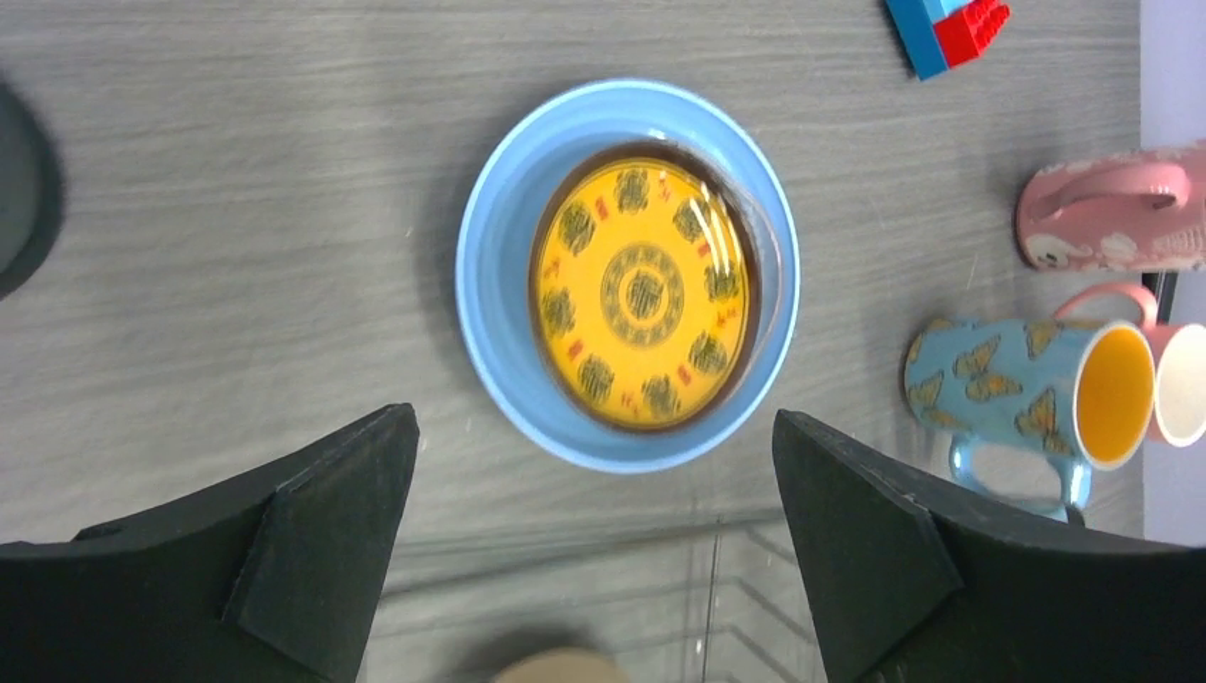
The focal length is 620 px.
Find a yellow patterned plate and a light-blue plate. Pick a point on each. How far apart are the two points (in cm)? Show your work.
Yellow patterned plate: at (642, 276), depth ≈ 32.7 cm
Light-blue plate: at (609, 113), depth ≈ 30.0 cm
Offset in the image plane ≈ 7.9 cm
Depth offset = 32.7 − 30.0 = 2.7 cm
Total distance = √(offset in the image plane² + depth offset²) = √(7.9² + 2.7²) = 8.3 cm
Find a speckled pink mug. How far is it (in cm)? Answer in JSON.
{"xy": [1111, 212], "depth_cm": 41.4}
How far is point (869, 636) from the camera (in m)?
0.095
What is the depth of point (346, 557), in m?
0.108
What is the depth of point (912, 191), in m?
0.433
